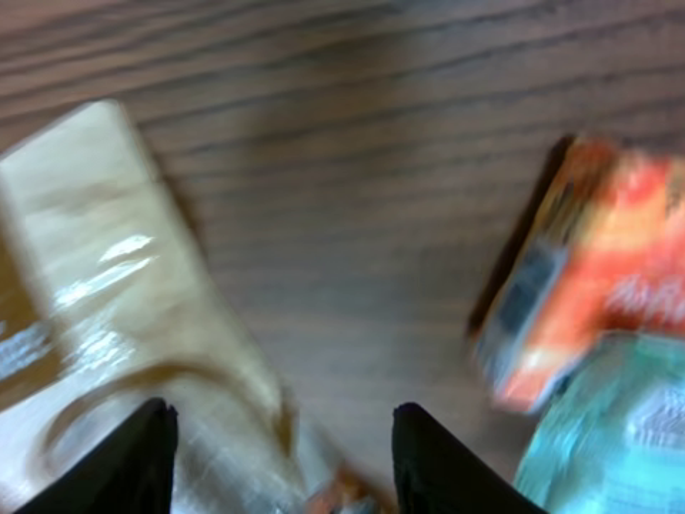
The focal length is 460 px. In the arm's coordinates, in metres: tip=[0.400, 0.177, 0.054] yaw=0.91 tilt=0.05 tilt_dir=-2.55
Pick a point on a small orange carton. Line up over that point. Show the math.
Small orange carton: pixel (637, 259)
Going straight down, the gripper lands at: (305, 283)
Gap right in the image ≈ 0.082 m
Gap up in the image ≈ 0.025 m
Image right, in the arm's axes = (cos(yaw), sin(yaw)) = (cos(0.91), sin(0.91)) = (0.614, 0.790)
Image up, in the arm's axes = (-sin(yaw), cos(yaw)) = (-0.790, 0.614)
Move = gap right × image right + gap up × image up = 0.082 × (0.614, 0.790) + 0.025 × (-0.790, 0.614) = (0.031, 0.080) m
New position = tip + move = (0.400, 0.177) + (0.031, 0.080) = (0.431, 0.257) m
Distance to move = √(0.031² + 0.080²) = 0.086 m
Lined up before moving (within 0.02 m)? 0.086 ≥ 0.02, so no
